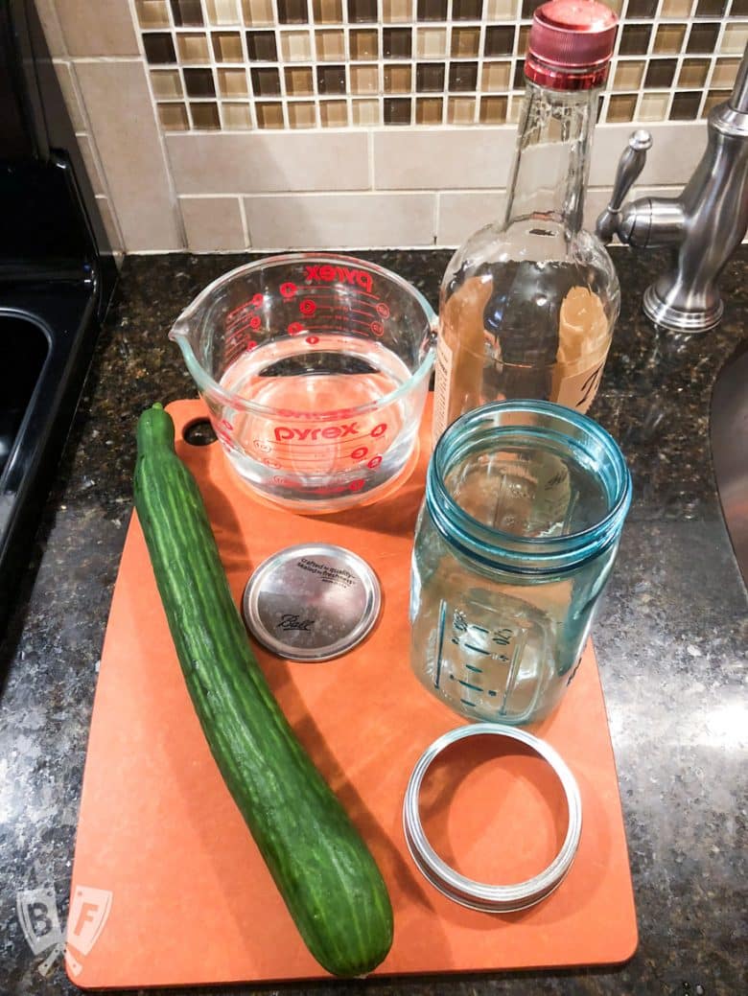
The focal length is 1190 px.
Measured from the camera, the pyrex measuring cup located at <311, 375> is 31.6 in away.
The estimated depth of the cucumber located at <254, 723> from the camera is 22.5 in.
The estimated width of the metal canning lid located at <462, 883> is 3.6 in.
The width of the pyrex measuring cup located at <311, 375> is 6.3 in.
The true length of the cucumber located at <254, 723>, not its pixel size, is 11.1 in.
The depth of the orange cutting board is 24.5 in.
